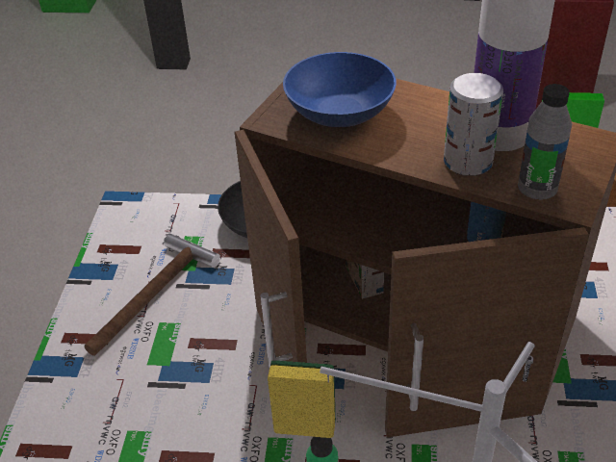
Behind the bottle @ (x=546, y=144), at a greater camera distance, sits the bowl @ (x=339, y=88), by 25 cm.
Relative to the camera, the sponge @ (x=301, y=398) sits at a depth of 92 cm.
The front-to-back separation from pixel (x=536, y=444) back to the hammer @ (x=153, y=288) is 24 cm.
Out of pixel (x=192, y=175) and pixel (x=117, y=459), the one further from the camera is pixel (x=192, y=175).
